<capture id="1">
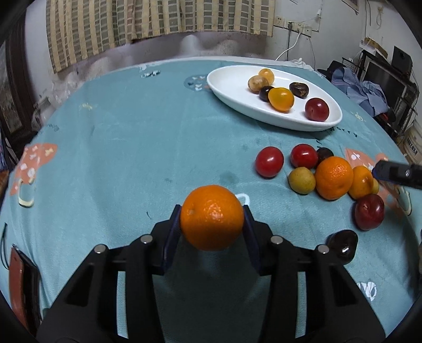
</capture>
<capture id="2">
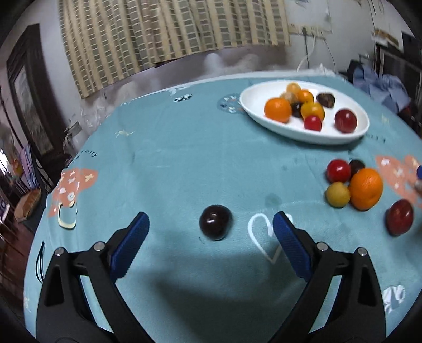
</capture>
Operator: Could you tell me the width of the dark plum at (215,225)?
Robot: ~26 mm
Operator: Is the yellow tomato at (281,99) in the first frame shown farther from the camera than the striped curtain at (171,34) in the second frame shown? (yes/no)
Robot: no
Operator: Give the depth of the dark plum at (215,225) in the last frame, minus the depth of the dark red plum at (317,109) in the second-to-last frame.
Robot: -71 mm
